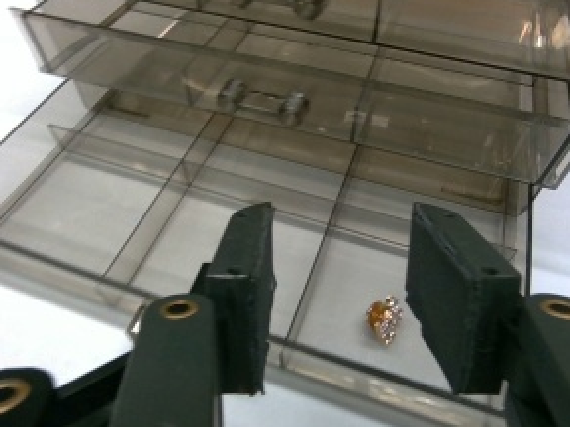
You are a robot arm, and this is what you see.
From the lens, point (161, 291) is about 6.9 in away.
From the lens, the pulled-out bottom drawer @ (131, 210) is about 7.9 in away.
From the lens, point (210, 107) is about 7.0 in away.
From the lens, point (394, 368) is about 6.1 in away.
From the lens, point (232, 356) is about 3.0 in away.
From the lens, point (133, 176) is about 8.4 in away.
